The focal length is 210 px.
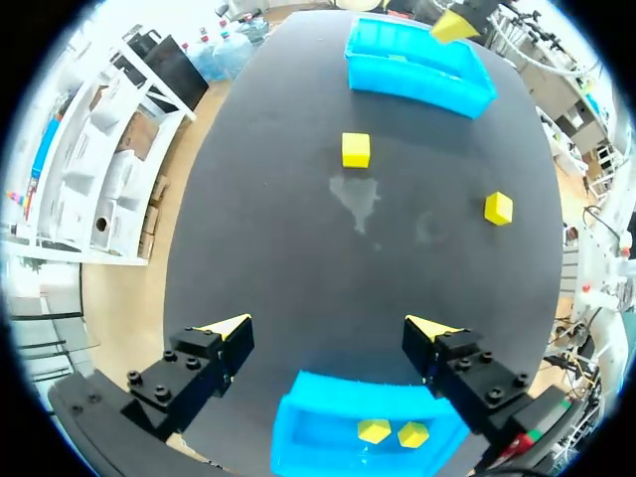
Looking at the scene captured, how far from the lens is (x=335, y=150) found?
25.0 cm

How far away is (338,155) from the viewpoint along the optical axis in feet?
0.817

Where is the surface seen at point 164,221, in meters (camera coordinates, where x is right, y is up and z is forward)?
(-1.045, 0.138, 1.037)

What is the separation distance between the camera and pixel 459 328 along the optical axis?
21.3cm

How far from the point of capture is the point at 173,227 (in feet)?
3.367

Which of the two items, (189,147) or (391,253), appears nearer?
(391,253)

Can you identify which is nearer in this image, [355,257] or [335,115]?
[355,257]

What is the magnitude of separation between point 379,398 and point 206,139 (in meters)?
0.432

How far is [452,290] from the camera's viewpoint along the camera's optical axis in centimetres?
21.9

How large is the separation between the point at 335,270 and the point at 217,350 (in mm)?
176

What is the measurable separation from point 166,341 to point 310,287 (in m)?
0.267

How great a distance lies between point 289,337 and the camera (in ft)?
0.744

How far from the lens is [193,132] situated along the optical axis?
42.72 inches

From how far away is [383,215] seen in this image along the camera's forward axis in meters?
0.236

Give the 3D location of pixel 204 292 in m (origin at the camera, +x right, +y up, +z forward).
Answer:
(-0.166, -0.067, 0.241)

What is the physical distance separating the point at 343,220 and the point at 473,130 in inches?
10.45

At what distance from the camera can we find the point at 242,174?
0.839 feet

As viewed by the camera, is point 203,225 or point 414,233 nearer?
point 414,233

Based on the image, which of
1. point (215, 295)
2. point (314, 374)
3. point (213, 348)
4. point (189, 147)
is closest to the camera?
point (213, 348)

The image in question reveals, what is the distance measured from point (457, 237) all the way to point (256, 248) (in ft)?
0.818

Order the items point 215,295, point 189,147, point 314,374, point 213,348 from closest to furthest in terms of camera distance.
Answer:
point 213,348
point 314,374
point 215,295
point 189,147

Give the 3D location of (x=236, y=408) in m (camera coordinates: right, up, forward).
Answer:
(-0.137, -0.248, 0.216)

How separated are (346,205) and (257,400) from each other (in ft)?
0.950
